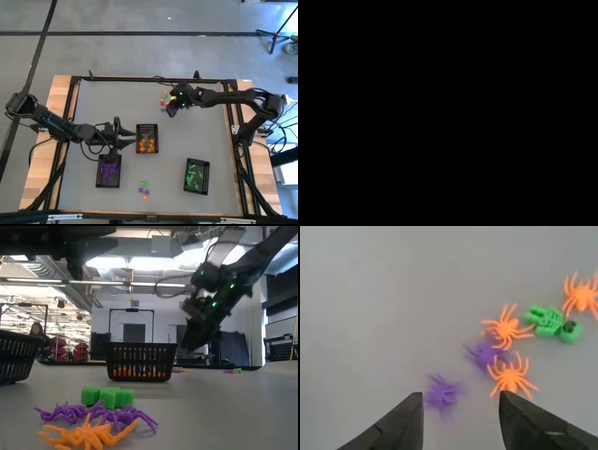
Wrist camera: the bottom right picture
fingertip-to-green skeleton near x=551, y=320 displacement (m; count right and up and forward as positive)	+0.062, +0.023, +0.066
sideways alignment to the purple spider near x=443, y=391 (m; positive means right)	-0.006
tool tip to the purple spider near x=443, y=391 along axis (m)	0.058
